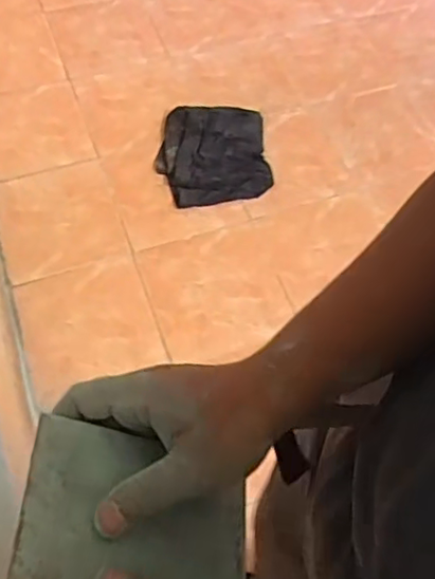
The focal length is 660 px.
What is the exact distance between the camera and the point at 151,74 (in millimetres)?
1835

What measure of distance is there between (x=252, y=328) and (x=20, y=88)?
975 millimetres

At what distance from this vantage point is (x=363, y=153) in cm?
174.2

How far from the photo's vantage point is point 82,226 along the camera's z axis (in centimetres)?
156.2

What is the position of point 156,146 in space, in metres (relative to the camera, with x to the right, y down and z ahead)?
(-0.159, -0.372, 1.677)

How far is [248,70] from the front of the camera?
186.1 centimetres

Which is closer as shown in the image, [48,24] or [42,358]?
[42,358]

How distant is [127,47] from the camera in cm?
190.0

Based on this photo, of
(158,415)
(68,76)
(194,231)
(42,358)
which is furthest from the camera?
(68,76)

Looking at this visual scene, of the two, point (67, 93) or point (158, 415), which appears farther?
point (67, 93)

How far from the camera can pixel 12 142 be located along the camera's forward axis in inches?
64.31

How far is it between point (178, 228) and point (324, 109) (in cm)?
57.7

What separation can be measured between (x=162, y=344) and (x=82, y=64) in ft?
2.960

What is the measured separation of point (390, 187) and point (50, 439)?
1.449m

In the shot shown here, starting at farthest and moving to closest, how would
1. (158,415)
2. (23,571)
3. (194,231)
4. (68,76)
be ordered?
(68,76) > (194,231) > (158,415) > (23,571)

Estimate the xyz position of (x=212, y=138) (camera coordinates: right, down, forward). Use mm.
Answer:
(-15, -392, 1679)

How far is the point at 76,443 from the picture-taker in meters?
0.368

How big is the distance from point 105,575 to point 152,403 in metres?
0.087

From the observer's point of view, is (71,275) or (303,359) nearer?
(303,359)

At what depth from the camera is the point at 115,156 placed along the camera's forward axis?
65.61 inches

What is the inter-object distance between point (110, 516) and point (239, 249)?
121.9 cm

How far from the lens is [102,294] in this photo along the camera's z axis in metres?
1.481

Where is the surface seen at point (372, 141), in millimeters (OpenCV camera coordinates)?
(415, -405, 1767)
